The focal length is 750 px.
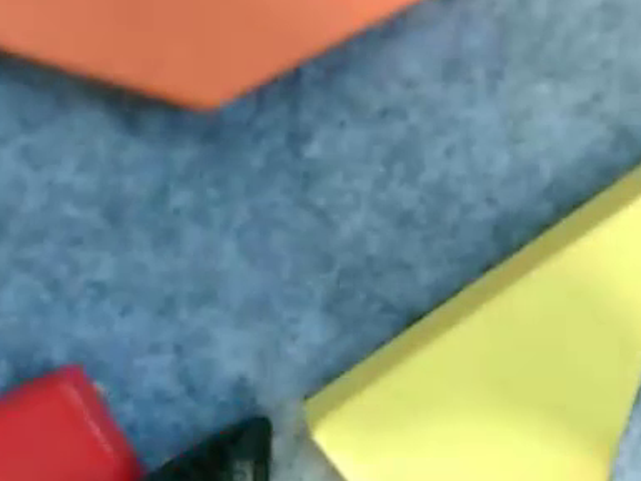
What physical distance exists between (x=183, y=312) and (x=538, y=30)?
0.209 ft

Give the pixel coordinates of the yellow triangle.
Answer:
(516, 398)

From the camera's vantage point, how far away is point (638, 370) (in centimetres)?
11.3

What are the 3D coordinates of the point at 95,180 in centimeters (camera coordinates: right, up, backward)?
(-3.0, 0.8, -10.2)

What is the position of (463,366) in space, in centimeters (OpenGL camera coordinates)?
(2.1, -1.8, -10.8)

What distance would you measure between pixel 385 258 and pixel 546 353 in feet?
0.090

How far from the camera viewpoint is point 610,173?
0.114 m

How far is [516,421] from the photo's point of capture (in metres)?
0.111

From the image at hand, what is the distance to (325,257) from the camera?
109 mm

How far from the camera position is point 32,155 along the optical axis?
10.0 centimetres

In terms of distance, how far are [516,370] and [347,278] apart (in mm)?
28

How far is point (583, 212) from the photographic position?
11.2 centimetres

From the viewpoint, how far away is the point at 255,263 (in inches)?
4.25

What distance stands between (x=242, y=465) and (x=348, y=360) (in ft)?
0.075

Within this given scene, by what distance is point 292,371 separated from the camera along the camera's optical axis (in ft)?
0.369
